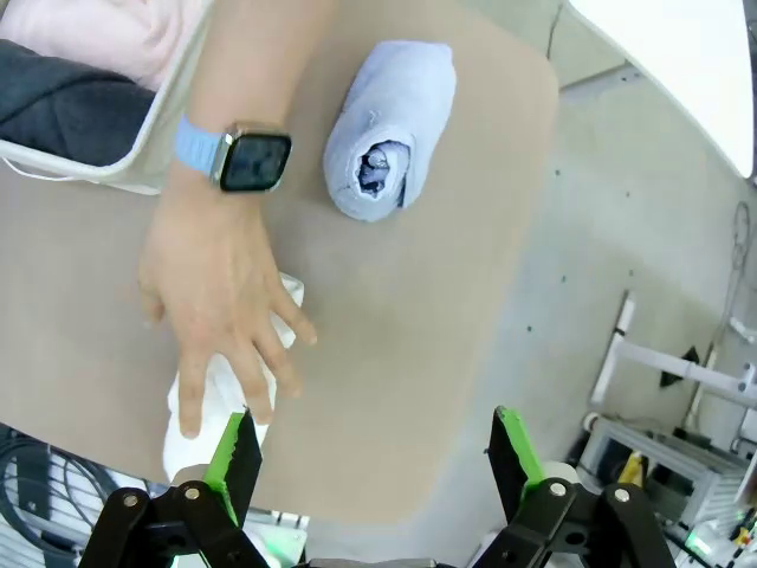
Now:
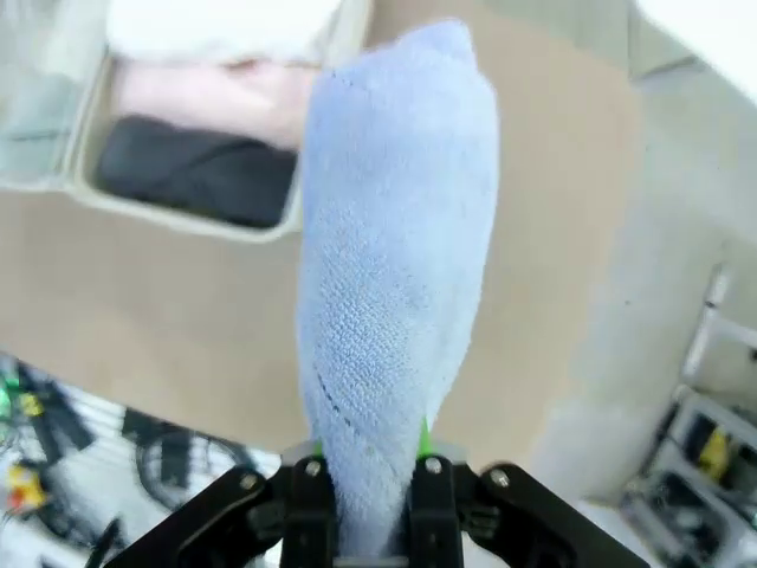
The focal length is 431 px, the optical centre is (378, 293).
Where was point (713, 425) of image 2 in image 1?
[629, 451]
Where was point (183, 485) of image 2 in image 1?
[45, 512]
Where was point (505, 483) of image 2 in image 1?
on the gripper
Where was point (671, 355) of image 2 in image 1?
[578, 381]
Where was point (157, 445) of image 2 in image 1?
[11, 462]
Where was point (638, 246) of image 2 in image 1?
[549, 270]
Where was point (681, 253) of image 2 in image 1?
[594, 279]
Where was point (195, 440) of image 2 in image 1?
[52, 458]
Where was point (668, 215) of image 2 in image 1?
[583, 240]
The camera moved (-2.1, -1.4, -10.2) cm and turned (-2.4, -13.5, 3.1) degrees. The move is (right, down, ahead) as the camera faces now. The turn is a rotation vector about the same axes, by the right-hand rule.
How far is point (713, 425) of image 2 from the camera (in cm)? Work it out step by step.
Same point in image 1: (629, 451)
Lens distortion: too large to triangulate
Depth by eye ≈ 137.8 cm
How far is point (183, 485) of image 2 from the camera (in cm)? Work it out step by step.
Same point in image 1: (45, 512)
Lens distortion: too large to triangulate
Depth by eye ≈ 67.0 cm
